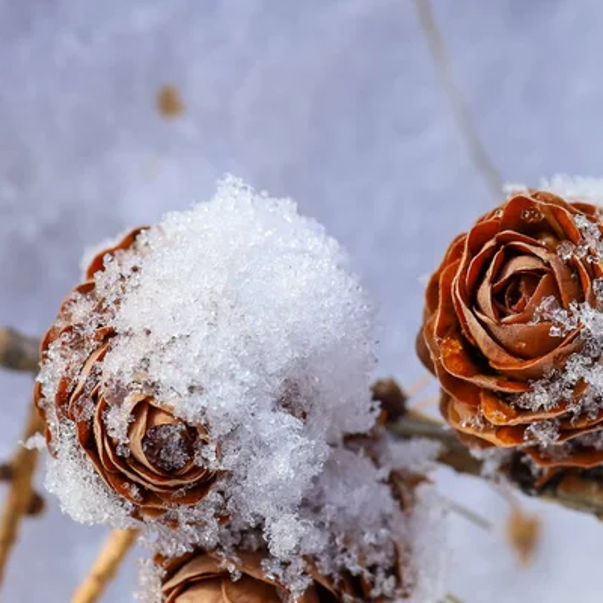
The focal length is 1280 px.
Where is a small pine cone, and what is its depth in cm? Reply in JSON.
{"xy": [94, 400], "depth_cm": 9.9}
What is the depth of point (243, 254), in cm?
10.5
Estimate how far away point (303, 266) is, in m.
0.107
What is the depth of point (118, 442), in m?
0.097
